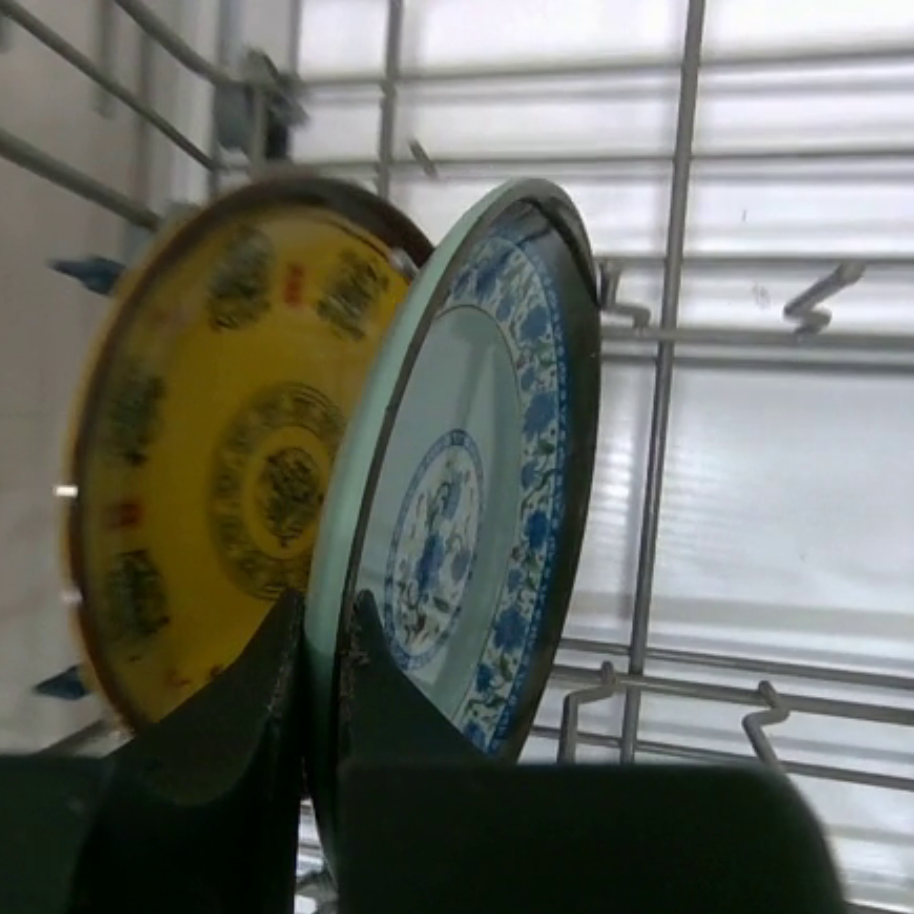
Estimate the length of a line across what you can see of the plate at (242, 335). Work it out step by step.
Physical size ~ 12.1 cm
Edge pixels: (111, 707), (308, 179)
Size in the image = sqrt((308 - 111)**2 + (707 - 179)**2) = 564 px
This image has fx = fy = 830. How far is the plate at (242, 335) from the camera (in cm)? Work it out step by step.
Depth = focal length * physical size / size in the image = 830 * 12.1 / 564 = 17.8 cm
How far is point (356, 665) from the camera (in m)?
0.106
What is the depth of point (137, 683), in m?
0.169
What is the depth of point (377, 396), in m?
0.116
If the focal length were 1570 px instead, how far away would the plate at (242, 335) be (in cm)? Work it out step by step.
Depth = focal length * physical size / size in the image = 1570 * 12.1 / 564 = 33.7 cm
